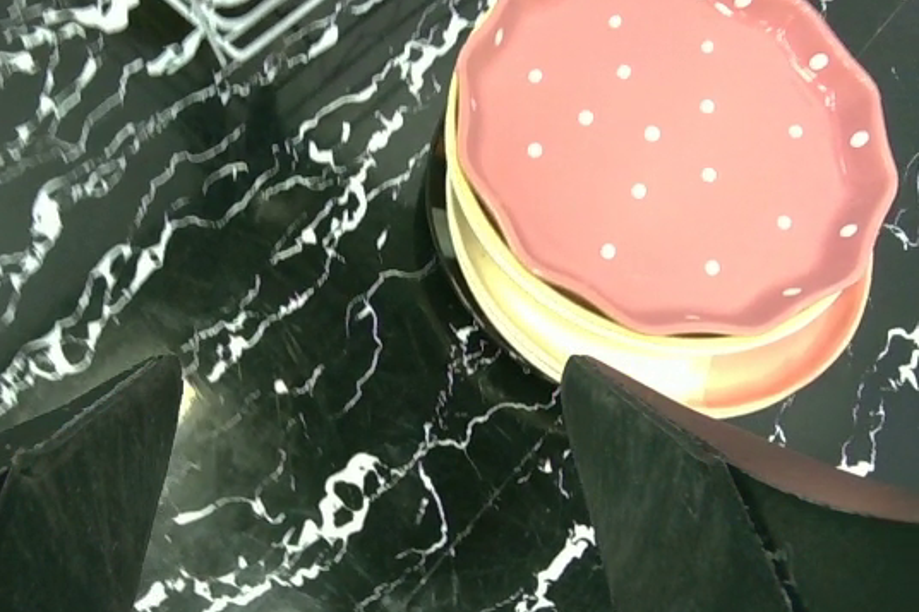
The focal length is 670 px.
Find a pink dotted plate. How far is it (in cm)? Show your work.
Position in the image: (672, 141)
Opposite edges: (470, 36), (872, 243)
Size in the image = √((872 - 470)² + (243 - 36)²) = 452 px
Real size ≈ 19.4 cm
Depth = focal length × real size / size in the image = 670 × 19.4 / 452 = 28.8 cm
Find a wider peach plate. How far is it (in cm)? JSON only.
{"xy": [744, 381], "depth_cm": 29.9}
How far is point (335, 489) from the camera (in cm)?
32.2
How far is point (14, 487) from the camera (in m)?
0.08
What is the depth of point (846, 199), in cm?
29.7
